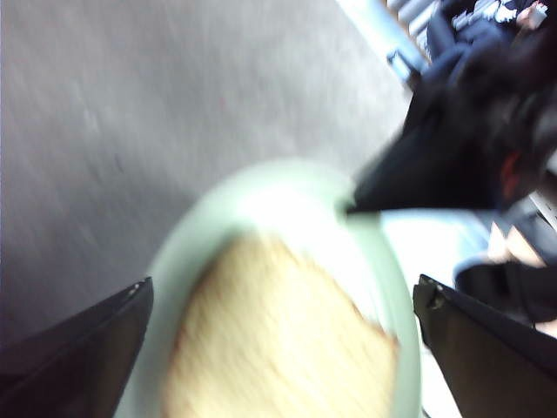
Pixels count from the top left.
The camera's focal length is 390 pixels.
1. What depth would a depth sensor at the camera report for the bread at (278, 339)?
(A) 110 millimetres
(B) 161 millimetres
(B) 161 millimetres
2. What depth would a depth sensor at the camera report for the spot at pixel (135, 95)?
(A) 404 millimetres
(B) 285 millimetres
(A) 404 millimetres
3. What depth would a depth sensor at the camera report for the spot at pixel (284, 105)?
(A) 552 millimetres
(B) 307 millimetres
(A) 552 millimetres
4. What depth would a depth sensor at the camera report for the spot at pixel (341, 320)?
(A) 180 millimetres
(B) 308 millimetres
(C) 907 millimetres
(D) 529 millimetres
(A) 180 millimetres
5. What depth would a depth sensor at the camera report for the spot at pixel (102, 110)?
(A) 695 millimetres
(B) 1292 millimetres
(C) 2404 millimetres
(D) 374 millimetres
(D) 374 millimetres
